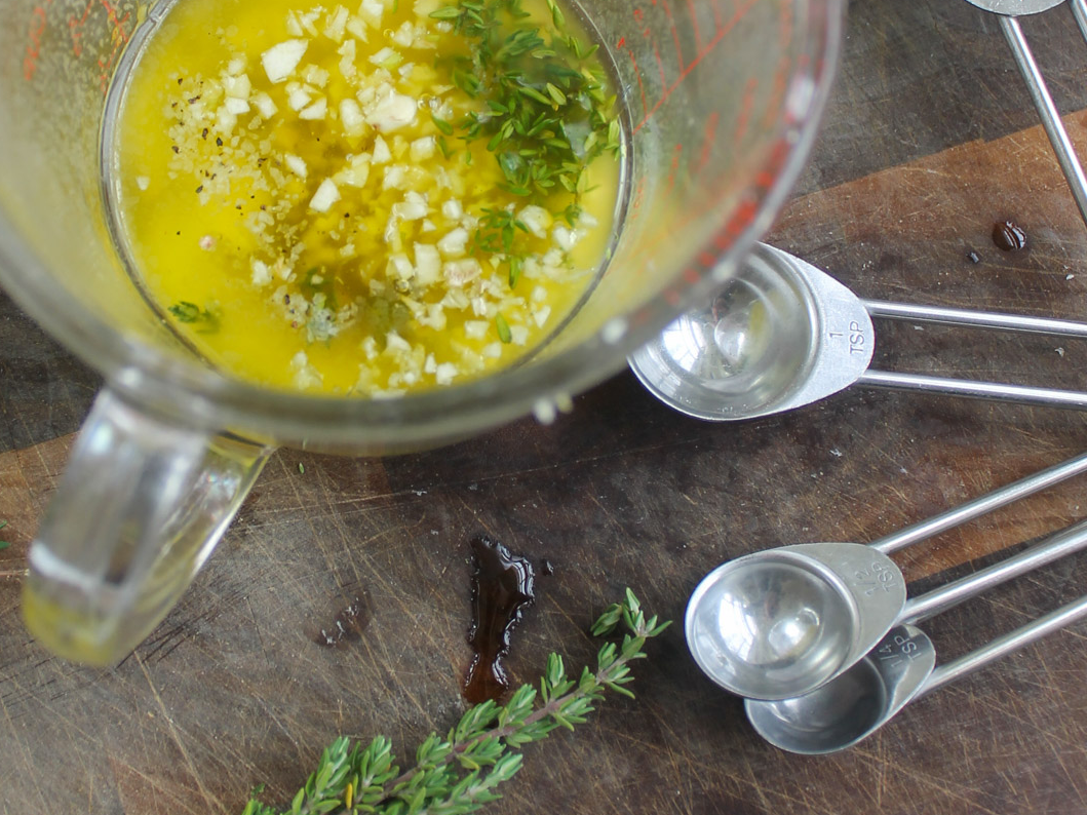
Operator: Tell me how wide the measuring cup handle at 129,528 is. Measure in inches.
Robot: 0.8 inches
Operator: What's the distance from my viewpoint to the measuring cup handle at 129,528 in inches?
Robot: 8.9 inches
